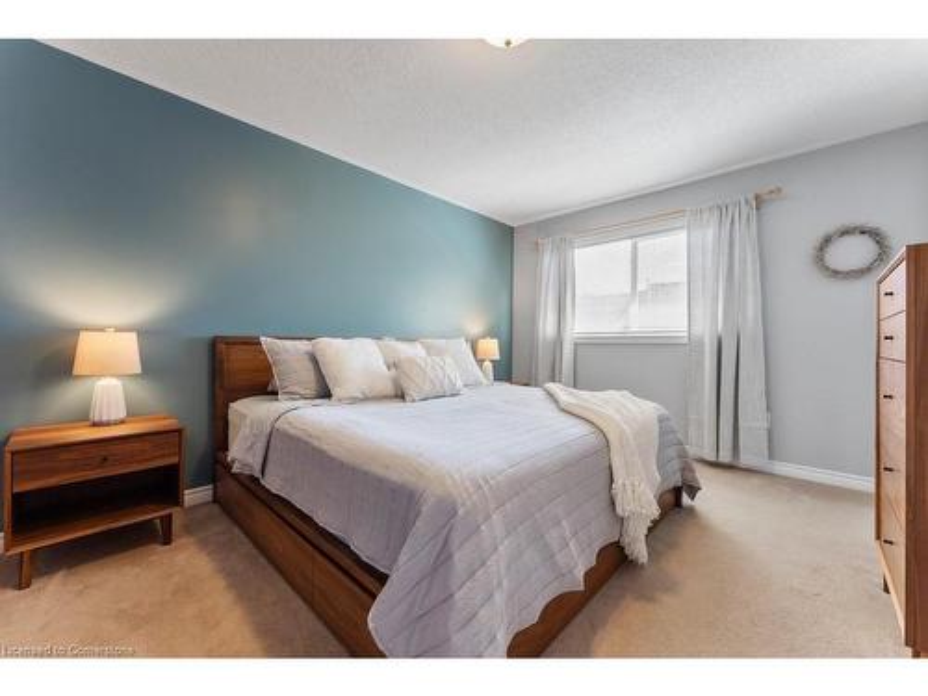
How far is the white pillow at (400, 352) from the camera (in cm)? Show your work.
Edges: (384, 361), (421, 345)
True size ≈ 29.0 cm
Size in the image = √((421 − 384)² + (361 − 345)²) = 40 px
Focal length ≈ 380 px
Distance = focal length × true size / size in the image = 380 × 29.0 / 40 = 275.5 cm
